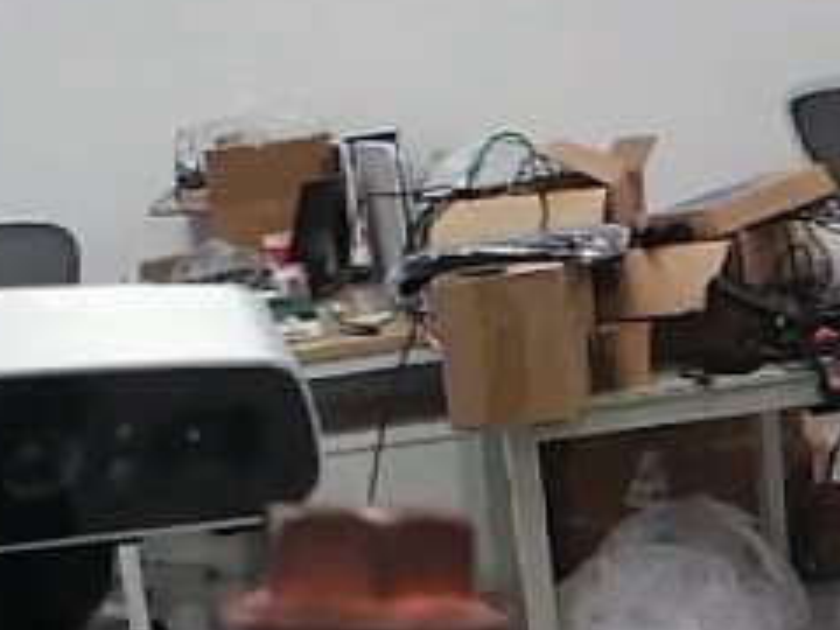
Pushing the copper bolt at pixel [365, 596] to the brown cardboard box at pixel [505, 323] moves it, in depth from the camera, farther
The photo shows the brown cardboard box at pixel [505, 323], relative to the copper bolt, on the right.
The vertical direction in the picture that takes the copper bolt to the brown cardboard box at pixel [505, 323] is up.
